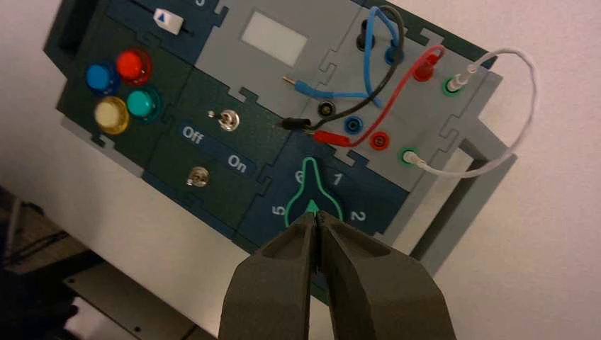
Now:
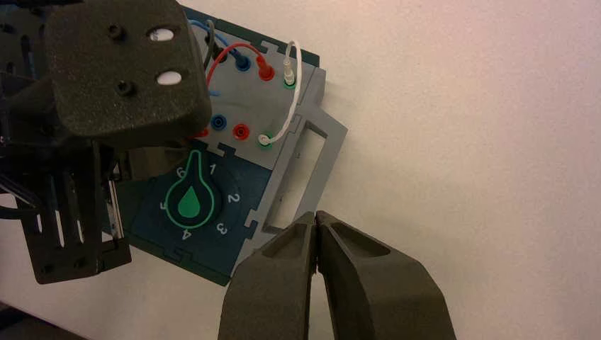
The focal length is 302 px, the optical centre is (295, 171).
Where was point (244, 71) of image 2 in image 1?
[394, 66]
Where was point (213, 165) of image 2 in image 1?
[339, 174]
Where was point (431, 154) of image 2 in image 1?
[591, 186]
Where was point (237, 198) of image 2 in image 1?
[361, 217]
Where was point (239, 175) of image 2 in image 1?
[368, 191]
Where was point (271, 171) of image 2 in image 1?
[407, 192]
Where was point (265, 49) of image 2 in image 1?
[425, 41]
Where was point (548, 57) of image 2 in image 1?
out of view
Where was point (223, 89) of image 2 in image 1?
[364, 85]
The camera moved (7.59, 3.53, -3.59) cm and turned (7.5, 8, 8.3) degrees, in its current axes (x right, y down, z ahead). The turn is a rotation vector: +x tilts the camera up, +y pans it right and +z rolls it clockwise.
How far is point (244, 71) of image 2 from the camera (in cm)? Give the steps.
In image 1: (394, 66)
Lens distortion: small
With the camera's turn undone = (394, 66) rotated by (-7.5, -8, -8.3) degrees = (334, 102)
Shift in x = 334 - 244 = 90 px
Pixels from centre = 334 - 295 = 39 px
Depth = (focal length * move right - pixels from centre * move ahead) / shift = (302 * 7.59 - 39 * (-3.59)) / 90 = (2292.18 - (-140.01)) / 90 = 2432.19 / 90 = 27.0 cm
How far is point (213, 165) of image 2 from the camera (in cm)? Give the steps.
In image 1: (339, 174)
Lens distortion: small
With the camera's turn undone = (339, 174) rotated by (-7.5, -8, -8.3) degrees = (300, 210)
Shift in x = 300 - 213 = 87 px
Pixels from centre = 300 - 295 = 5 px
Depth = (focal length * move right - pixels from centre * move ahead) / shift = (302 * 7.59 - 5 * (-3.59)) / 87 = (2292.18 - (-17.95)) / 87 = 2310.13 / 87 = 26.6 cm
